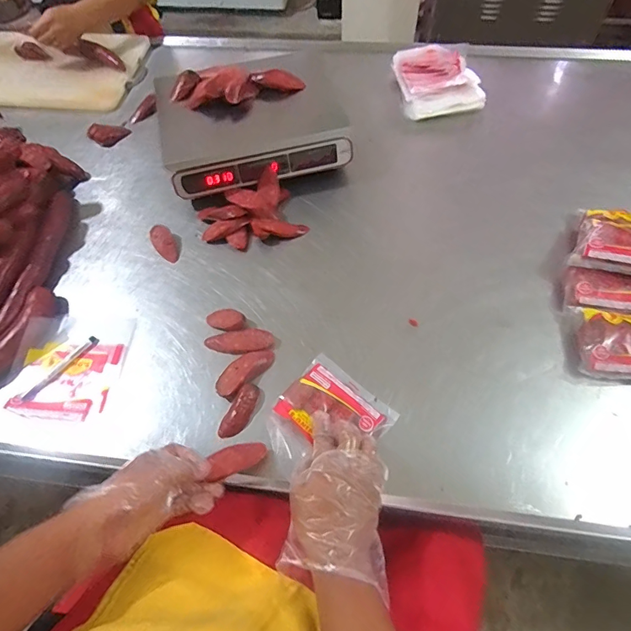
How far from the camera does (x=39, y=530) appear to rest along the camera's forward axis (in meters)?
0.410

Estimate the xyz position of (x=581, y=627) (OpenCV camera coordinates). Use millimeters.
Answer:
(706, 829, 1125)

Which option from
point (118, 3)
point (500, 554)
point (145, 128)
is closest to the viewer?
point (145, 128)

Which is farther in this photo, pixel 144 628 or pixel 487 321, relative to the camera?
pixel 487 321

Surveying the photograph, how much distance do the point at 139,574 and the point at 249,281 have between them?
1.492ft

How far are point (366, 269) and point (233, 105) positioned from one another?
0.409 meters

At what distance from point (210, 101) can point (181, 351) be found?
49.3cm

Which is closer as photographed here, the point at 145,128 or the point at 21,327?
the point at 21,327

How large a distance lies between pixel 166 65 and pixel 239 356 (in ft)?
2.978

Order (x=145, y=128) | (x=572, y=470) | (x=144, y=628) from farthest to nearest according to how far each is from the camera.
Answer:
1. (x=145, y=128)
2. (x=572, y=470)
3. (x=144, y=628)

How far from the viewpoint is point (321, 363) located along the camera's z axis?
66.3cm

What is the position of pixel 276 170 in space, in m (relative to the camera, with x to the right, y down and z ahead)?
(-0.075, -0.280, 0.820)

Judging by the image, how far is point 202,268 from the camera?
77.3 centimetres

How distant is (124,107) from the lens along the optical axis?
100.1 centimetres

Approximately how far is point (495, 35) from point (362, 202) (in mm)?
1321

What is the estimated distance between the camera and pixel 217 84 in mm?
808

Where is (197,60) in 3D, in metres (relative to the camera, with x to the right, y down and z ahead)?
(-0.316, -0.686, 1.140)

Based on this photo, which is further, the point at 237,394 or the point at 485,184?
the point at 485,184

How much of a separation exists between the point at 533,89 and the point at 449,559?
102.3 cm

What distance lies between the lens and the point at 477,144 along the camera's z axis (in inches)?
35.71

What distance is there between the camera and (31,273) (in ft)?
2.409

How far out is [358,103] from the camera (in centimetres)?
94.8

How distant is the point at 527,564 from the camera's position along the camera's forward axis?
3.896 feet
